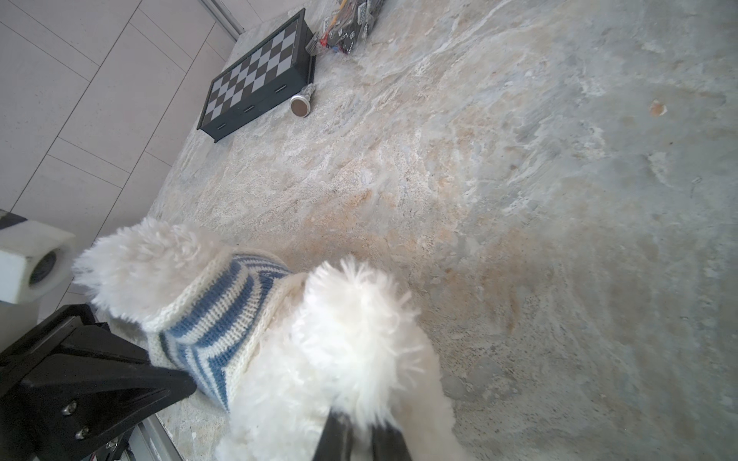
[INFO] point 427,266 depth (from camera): 22 cm.
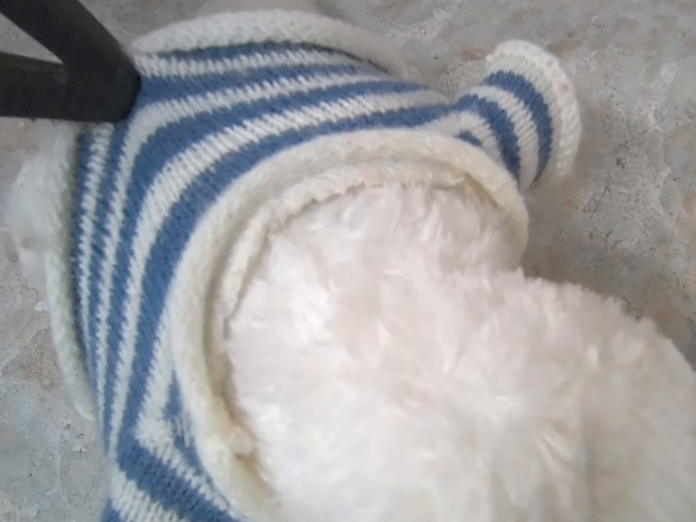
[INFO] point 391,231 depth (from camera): 10 cm.
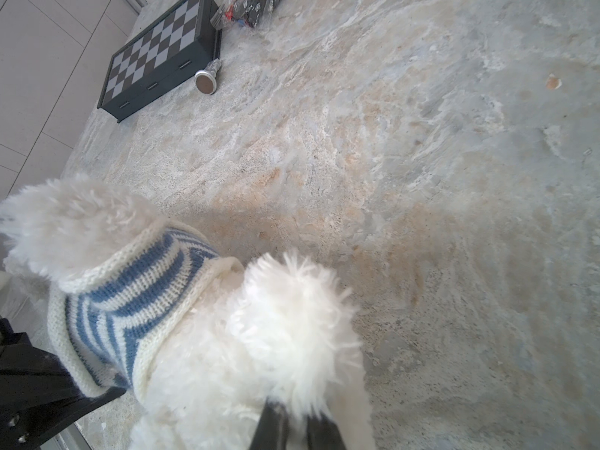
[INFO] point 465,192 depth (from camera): 18 cm.
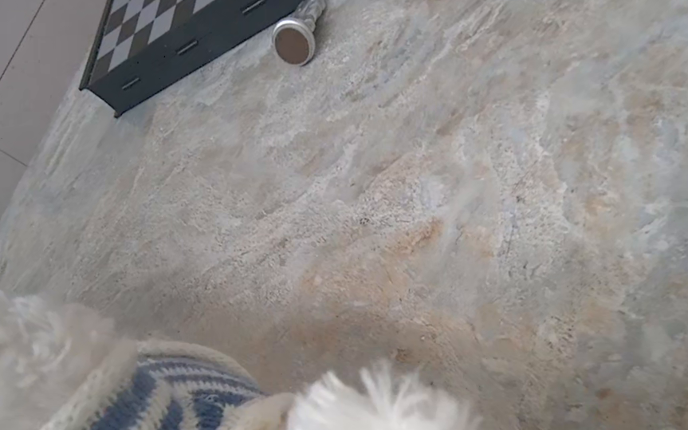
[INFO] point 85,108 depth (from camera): 64 cm.
